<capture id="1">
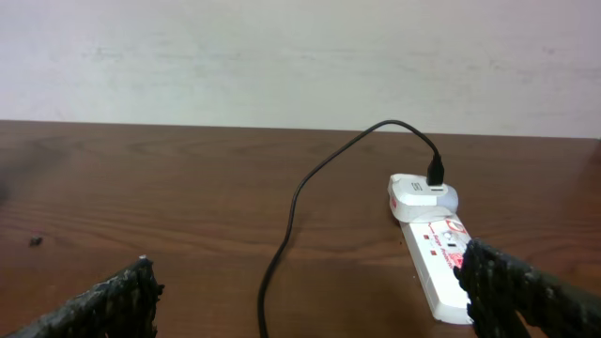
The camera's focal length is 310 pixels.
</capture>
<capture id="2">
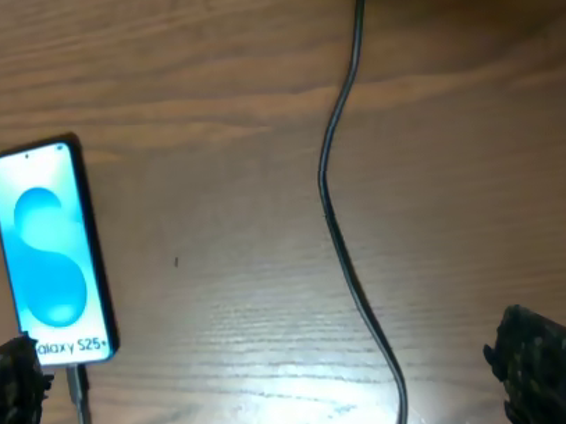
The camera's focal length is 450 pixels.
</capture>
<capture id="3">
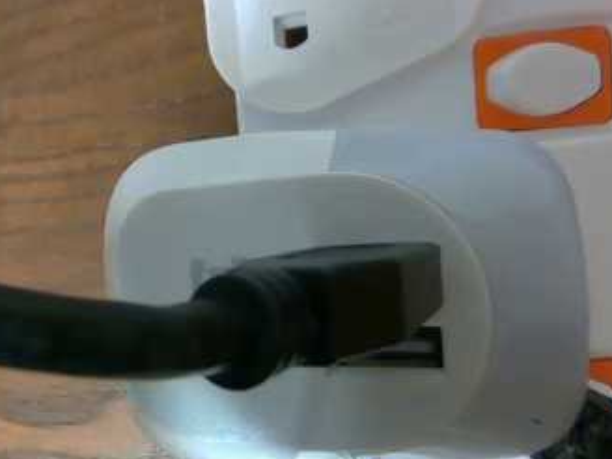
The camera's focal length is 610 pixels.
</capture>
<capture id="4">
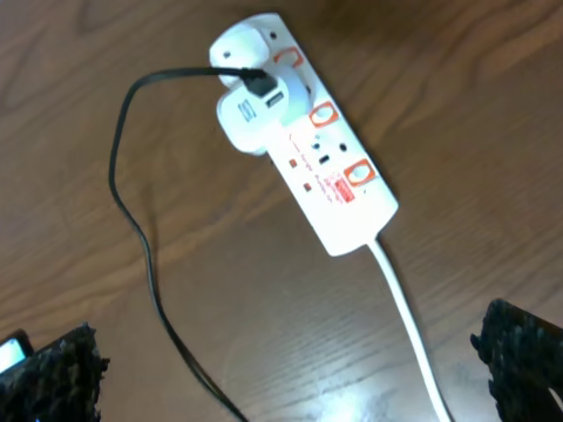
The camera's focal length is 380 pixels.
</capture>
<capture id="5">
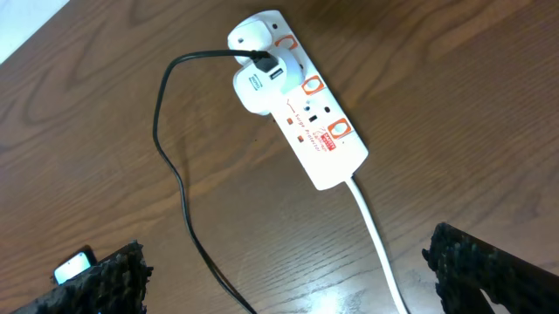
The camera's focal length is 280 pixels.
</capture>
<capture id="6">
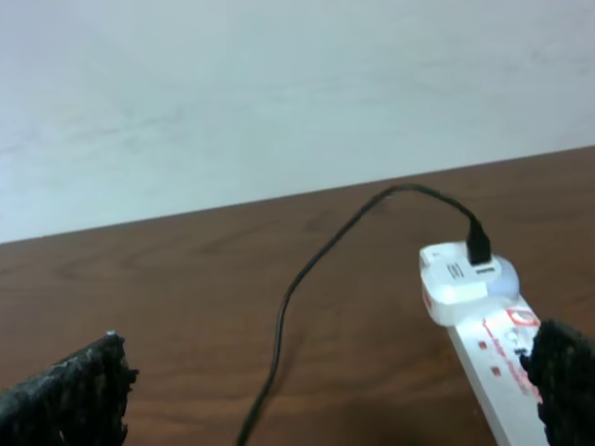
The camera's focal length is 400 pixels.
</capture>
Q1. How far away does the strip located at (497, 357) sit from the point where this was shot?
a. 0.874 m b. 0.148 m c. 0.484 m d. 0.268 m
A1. d

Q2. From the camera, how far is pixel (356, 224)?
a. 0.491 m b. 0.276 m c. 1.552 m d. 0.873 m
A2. a

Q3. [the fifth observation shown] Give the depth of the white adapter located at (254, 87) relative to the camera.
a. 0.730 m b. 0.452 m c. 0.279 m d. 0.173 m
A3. c

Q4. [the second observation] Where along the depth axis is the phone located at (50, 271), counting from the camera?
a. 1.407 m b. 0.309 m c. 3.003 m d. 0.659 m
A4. b

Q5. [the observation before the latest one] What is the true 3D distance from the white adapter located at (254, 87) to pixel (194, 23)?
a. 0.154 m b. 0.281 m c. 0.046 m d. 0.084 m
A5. a

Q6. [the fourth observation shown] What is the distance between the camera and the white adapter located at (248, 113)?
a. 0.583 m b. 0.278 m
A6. b

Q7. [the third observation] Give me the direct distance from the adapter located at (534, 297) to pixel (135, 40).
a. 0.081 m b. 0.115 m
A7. b

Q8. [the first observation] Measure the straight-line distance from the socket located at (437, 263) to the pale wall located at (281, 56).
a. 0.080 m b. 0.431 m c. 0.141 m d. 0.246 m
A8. b

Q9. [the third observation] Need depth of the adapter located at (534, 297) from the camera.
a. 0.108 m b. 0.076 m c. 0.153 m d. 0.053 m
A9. b

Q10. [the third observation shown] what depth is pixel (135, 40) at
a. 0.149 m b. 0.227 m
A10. a

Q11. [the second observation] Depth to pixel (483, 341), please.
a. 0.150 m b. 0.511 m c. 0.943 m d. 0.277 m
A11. d

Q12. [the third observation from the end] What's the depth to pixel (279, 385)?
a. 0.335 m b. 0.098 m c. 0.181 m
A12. a

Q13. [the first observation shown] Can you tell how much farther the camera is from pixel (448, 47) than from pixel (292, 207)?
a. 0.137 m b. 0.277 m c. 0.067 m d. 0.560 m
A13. a

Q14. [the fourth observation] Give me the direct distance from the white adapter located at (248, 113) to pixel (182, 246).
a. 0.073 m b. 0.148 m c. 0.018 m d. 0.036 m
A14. b

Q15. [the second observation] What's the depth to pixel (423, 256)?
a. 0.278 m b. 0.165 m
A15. a

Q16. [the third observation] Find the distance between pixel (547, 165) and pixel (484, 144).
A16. 0.008 m

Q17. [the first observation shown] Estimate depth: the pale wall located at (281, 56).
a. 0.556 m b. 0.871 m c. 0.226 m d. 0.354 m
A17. a

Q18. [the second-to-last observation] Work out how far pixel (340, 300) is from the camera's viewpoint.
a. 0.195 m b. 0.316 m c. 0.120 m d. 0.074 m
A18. b

